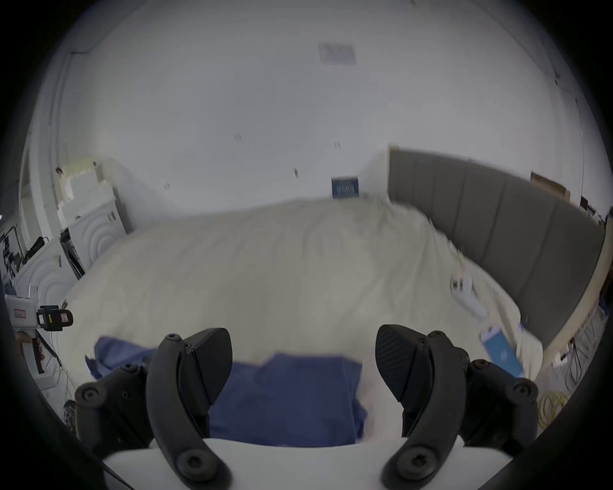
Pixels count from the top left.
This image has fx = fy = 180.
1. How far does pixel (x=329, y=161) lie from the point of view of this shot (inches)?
41.8
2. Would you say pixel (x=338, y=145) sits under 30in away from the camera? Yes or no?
no
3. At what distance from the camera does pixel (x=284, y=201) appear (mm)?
1129
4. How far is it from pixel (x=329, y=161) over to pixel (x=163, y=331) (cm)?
116.1
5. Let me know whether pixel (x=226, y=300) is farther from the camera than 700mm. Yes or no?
no
